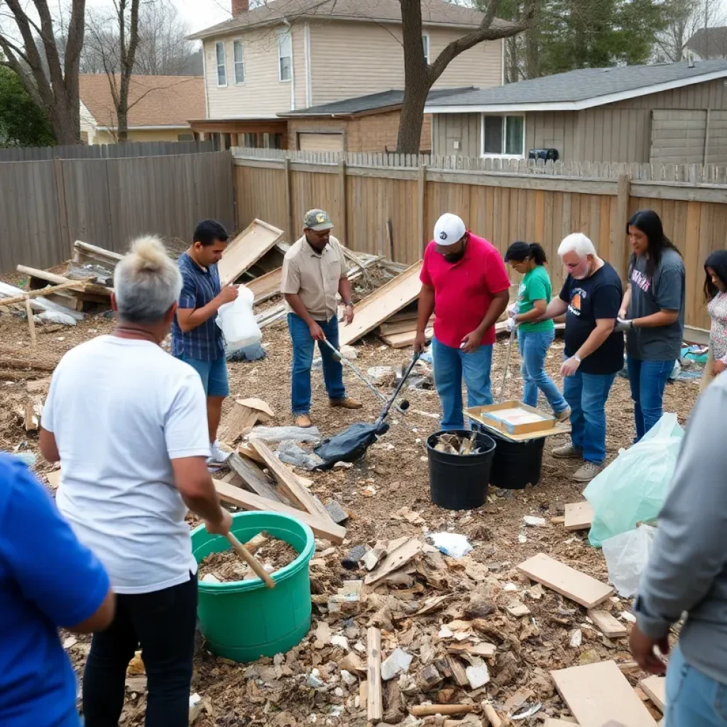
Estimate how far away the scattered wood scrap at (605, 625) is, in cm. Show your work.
Edge pixels: (591, 609), (622, 637)
Actual span ≈ 20.2 cm
Span in pixels = √((622 - 591)² + (637 - 609)²) = 42 px
Focal length ≈ 790 px
Depth = focal length · actual span / span in pixels = 790 · 20.2 / 42 = 380.0 cm
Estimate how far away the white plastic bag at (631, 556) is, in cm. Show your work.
Edge pixels: (643, 524), (625, 598)
Actual span ≈ 39.8 cm
Span in pixels = √((643 - 625)² + (598 - 524)²) = 76 px
Depth = focal length · actual span / span in pixels = 790 · 39.8 / 76 = 413.7 cm
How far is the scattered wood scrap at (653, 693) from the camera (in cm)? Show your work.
Edge pixels: (663, 677), (663, 714)
Actual span ≈ 15.4 cm
Span in pixels = 714 - 677 = 37 px
Depth = focal length · actual span / span in pixels = 790 · 15.4 / 37 = 328.8 cm
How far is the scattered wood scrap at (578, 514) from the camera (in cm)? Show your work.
Edge pixels: (579, 501), (579, 530)
Actual span ≈ 17.7 cm
Span in pixels = 530 - 501 = 29 px
Depth = focal length · actual span / span in pixels = 790 · 17.7 / 29 = 482.2 cm
